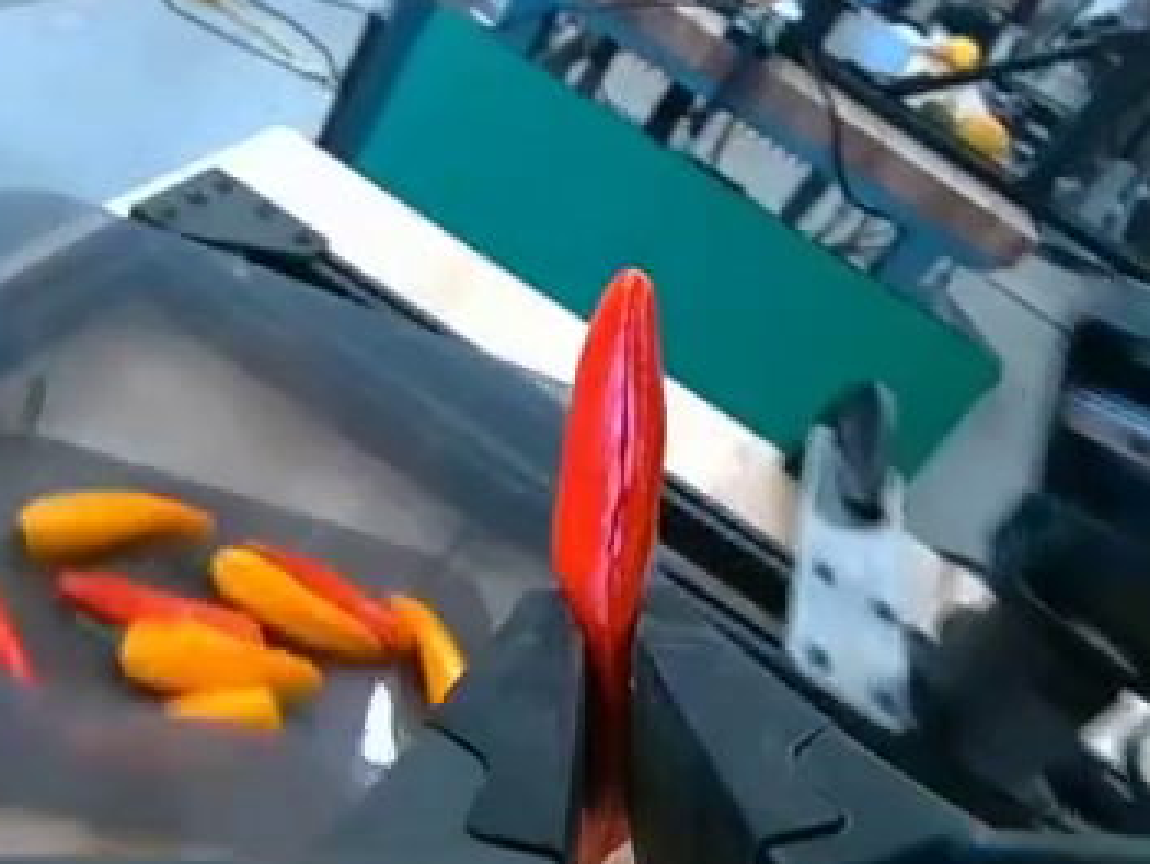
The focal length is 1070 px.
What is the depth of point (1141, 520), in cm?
23.3
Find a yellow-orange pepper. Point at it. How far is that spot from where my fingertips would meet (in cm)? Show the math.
Where the fingertips would meet: pixel (601, 648), depth ~ 11.0 cm
Yellow-orange pepper: pixel (251, 583), depth ~ 31.0 cm
Forward = object depth - fingertip depth = 31.0 - 11.0 = 20.0 cm
Right of the fingertips ~ -8.3 cm
Down from the fingertips ~ 1.6 cm
Straight-line distance = sqrt(forward**2 + right**2 + down**2) = sqrt(20.0**2 + (-8.3)**2 + 1.6**2) = 21.7 cm
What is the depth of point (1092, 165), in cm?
139.2
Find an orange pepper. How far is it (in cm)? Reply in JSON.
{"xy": [323, 583], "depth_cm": 32.4}
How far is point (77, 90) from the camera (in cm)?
224.5
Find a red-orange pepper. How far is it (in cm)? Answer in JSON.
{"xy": [609, 487], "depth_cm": 10.1}
